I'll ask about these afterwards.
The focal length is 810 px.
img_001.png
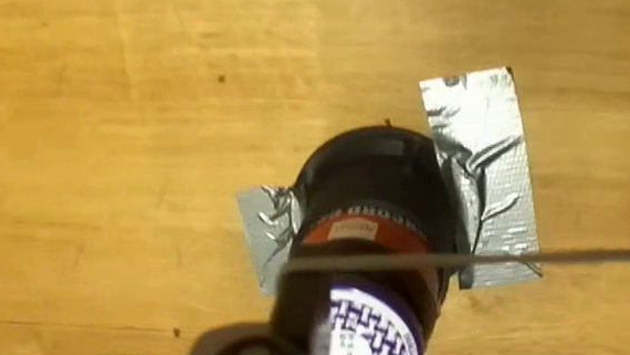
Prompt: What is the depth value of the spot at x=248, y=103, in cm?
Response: 45.2

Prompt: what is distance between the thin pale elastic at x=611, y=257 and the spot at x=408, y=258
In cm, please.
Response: 15.3

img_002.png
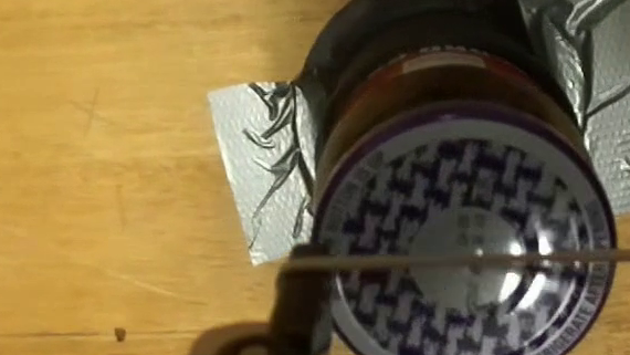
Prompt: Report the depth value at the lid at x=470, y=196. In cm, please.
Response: 16.9

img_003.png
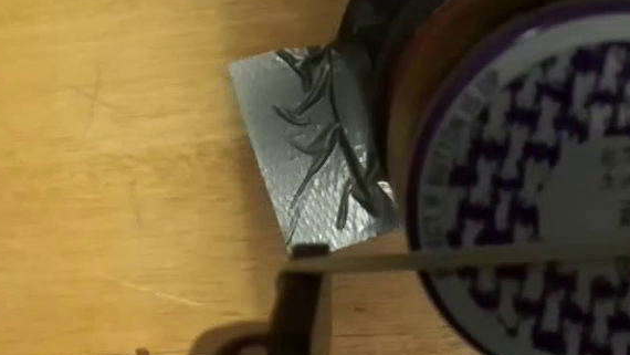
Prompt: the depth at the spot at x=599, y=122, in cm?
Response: 12.4

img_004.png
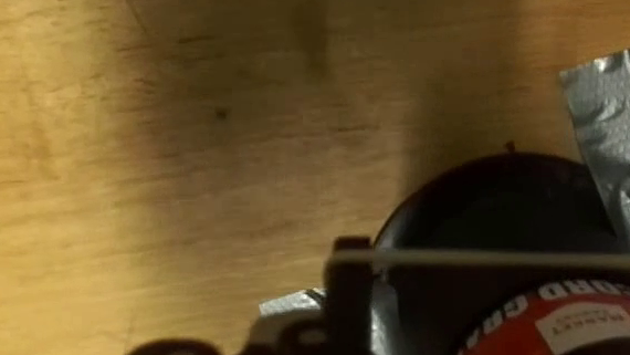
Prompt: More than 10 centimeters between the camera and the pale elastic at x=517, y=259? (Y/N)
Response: Y.

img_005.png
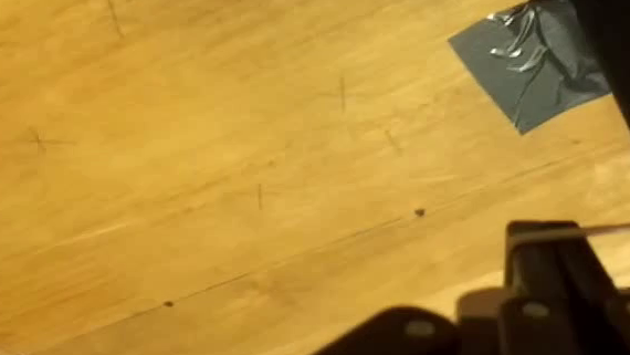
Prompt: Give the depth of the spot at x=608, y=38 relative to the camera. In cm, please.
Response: 25.2

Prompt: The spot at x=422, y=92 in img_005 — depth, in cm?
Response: 31.4

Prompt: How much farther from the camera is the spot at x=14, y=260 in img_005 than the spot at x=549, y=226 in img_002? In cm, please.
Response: 20.2

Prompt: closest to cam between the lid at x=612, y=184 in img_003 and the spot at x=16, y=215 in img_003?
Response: lid at x=612, y=184 in img_003

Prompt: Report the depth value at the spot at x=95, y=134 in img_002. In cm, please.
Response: 31.4

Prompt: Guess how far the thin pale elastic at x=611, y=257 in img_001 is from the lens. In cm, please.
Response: 43.8

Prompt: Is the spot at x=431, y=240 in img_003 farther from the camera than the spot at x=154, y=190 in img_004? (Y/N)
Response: N.

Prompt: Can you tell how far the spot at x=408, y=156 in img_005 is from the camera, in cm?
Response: 34.5

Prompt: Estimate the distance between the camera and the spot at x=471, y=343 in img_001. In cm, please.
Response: 48.6

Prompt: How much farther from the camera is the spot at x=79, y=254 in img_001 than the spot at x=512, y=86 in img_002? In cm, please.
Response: 33.4

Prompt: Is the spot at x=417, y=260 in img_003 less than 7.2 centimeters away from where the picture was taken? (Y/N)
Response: N.

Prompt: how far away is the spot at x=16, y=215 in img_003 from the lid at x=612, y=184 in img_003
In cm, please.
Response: 21.2

